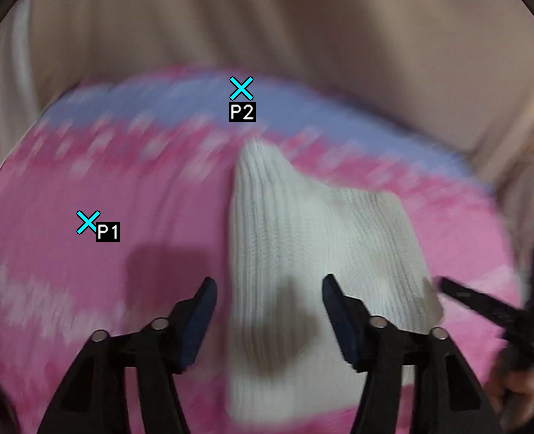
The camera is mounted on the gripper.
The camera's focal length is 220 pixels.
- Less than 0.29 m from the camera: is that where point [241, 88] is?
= nope
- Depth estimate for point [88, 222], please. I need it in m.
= 0.195
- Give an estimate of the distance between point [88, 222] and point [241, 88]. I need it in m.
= 0.379
